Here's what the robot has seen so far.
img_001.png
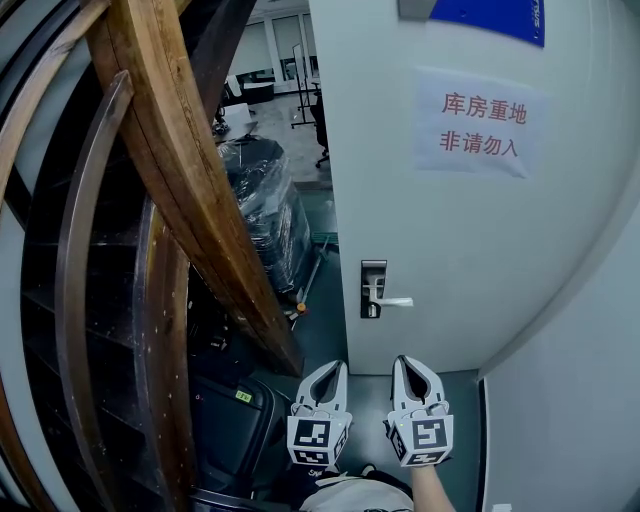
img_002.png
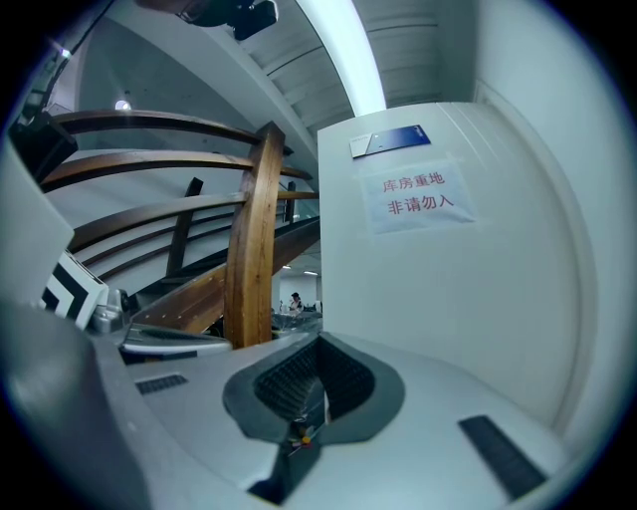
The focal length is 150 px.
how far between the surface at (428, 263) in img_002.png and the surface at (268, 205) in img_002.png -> 27 in
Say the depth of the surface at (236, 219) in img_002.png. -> 25 in
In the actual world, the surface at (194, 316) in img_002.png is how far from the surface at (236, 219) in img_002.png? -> 18 in
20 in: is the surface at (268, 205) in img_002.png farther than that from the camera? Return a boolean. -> True
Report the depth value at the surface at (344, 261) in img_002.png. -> 16 in
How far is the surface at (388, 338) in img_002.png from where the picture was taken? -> 13 in
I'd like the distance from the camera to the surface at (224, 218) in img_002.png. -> 73 in
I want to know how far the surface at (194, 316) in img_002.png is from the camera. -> 18 in
